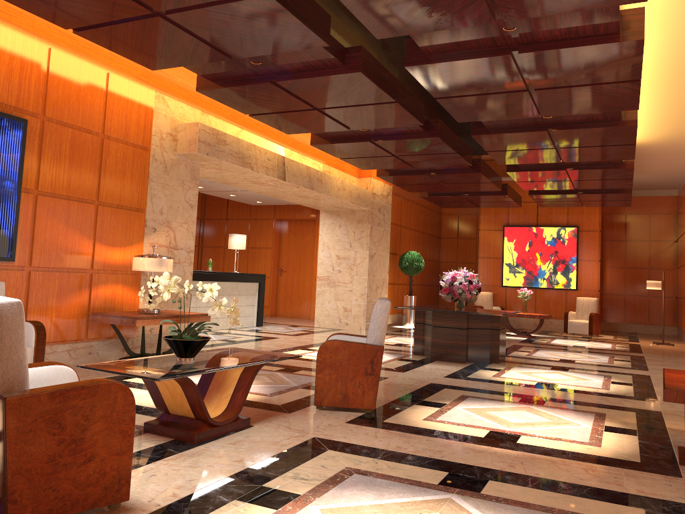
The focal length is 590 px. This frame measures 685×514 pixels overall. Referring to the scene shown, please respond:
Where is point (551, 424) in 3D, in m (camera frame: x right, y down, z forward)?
(1.73, 1.59, 4.92)

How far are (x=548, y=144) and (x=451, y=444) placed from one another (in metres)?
6.00

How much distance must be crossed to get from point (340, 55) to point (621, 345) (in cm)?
981

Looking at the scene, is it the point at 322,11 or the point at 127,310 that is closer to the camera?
the point at 322,11

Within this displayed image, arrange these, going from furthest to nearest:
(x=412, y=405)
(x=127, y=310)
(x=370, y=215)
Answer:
(x=370, y=215) > (x=127, y=310) > (x=412, y=405)

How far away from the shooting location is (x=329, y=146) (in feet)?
31.9

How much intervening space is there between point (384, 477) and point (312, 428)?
112 cm

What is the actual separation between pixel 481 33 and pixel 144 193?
462 centimetres

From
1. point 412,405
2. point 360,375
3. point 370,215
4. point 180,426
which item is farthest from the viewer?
point 370,215

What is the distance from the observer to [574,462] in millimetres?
3855

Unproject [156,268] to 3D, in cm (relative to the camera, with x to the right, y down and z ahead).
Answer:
(-212, 40, 676)

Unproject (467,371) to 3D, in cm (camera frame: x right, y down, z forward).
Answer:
(163, 181, 777)

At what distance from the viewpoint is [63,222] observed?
6522mm

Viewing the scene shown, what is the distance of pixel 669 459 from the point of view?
4.05 m

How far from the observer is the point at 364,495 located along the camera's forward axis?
308 centimetres

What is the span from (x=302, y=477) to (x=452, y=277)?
611cm

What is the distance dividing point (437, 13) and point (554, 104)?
278cm

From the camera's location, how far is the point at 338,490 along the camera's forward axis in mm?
3142

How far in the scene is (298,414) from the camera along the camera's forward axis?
483 cm

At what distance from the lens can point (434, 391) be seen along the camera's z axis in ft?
20.2

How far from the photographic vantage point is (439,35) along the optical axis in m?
5.42

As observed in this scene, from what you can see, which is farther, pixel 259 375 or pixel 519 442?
pixel 259 375
